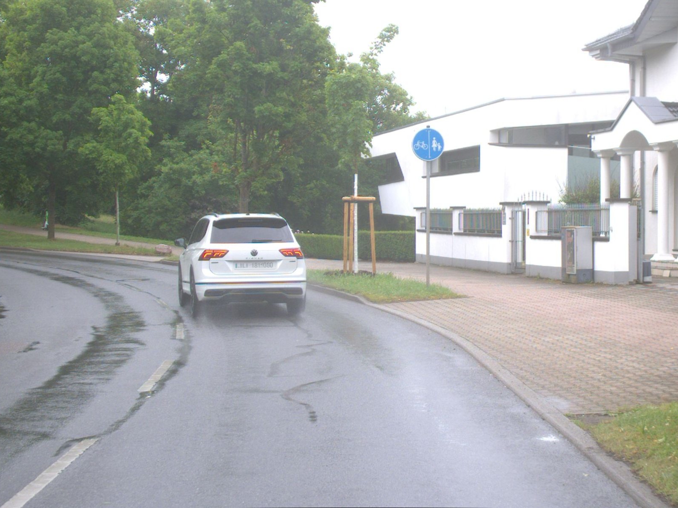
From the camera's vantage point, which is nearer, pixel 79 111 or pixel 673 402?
pixel 673 402

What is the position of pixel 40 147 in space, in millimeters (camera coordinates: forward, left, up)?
(58717, 12035, 4272)

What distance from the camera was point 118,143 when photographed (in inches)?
2231

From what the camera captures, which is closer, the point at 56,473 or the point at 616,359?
the point at 56,473

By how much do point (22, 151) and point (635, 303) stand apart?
4175 cm

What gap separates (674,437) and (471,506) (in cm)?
209

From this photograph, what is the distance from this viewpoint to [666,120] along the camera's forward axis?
33954mm

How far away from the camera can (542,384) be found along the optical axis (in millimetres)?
13061

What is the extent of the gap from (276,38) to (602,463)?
3261 cm

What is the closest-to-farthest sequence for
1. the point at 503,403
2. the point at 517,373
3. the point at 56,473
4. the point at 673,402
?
the point at 56,473
the point at 673,402
the point at 503,403
the point at 517,373

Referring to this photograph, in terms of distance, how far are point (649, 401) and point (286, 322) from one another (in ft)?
36.1

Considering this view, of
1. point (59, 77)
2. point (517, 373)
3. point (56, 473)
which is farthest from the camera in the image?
point (59, 77)

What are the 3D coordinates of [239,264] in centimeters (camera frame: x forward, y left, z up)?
(2201, 151, -16)

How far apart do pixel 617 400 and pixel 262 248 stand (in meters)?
11.0

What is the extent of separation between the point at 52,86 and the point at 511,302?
1557 inches

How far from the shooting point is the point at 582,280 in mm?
28336

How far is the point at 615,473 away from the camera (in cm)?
870

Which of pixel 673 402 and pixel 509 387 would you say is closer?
pixel 673 402

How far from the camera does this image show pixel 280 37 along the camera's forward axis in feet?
134

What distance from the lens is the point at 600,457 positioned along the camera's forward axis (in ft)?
30.5

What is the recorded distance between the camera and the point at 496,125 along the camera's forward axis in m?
58.8

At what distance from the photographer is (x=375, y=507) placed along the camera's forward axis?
776cm

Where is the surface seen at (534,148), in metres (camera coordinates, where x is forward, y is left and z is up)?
(56.07, -7.54, 4.05)
